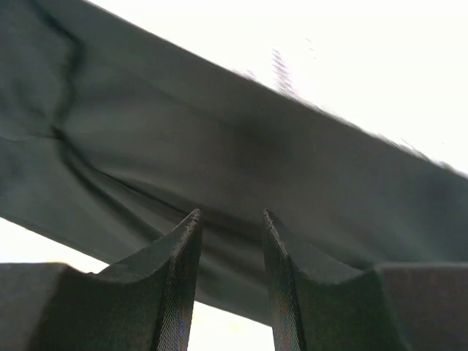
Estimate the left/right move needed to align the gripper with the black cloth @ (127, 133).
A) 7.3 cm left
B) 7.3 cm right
A
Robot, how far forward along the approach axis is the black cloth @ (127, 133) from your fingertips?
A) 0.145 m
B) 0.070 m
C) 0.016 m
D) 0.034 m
B
